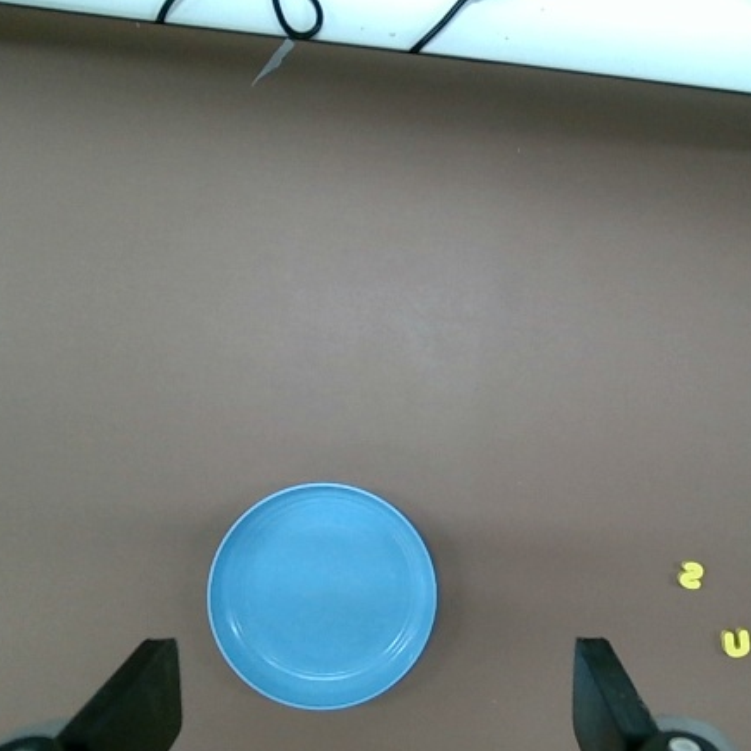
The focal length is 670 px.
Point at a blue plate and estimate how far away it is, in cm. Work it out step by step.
Pixel: (321, 577)
Endpoints: (208, 596), (435, 596)
Size in pixels = 435 - 208 = 227 px
Actual size: about 19.9 cm
Distance = focal length * actual size / size in pixels = 670 * 19.9 / 227 = 58.7 cm
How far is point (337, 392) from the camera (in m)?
0.606
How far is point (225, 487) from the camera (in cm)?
60.2
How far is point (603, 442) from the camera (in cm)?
61.4
